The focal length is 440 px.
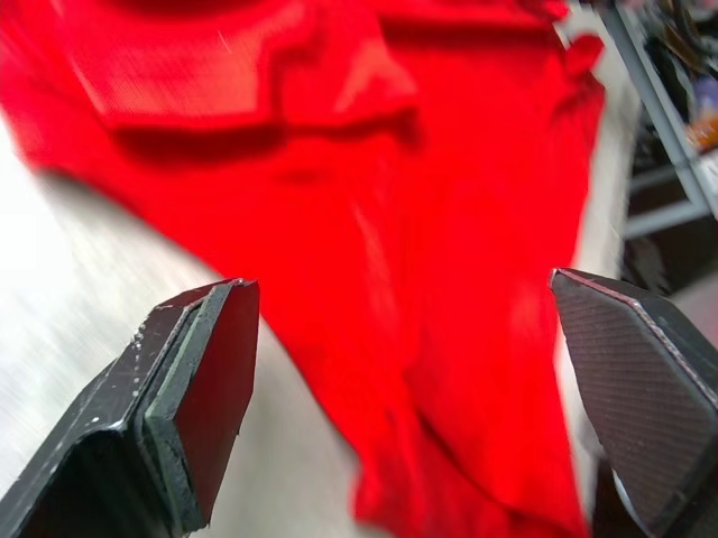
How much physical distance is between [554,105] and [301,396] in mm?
313

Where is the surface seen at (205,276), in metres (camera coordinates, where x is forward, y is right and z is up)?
(0.124, -0.043, -0.002)

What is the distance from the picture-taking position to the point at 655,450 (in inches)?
2.55

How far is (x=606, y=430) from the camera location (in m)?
0.080

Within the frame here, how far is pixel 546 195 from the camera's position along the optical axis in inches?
10.64

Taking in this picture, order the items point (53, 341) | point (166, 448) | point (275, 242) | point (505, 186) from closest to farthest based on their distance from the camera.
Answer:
1. point (166, 448)
2. point (53, 341)
3. point (275, 242)
4. point (505, 186)

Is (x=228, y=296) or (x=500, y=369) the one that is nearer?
(x=228, y=296)

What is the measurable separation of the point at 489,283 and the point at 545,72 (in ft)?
0.807

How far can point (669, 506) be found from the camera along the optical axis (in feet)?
0.207

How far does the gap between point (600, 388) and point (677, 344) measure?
20 millimetres

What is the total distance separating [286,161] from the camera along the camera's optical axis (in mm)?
149

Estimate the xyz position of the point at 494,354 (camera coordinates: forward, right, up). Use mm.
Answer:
(177, 54, -35)

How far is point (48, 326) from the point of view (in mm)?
99

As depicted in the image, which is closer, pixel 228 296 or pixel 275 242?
pixel 228 296

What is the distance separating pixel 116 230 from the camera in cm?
11.5

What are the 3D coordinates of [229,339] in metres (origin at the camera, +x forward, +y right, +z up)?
(0.078, -0.023, -0.013)

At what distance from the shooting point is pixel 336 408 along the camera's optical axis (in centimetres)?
12.7

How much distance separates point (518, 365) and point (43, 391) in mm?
159

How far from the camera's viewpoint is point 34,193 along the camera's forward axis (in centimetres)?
10.7

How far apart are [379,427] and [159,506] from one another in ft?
0.247

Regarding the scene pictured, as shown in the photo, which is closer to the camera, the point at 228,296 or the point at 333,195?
the point at 228,296

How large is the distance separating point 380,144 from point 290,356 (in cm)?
9.9

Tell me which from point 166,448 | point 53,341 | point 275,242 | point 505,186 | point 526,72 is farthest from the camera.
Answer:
point 526,72
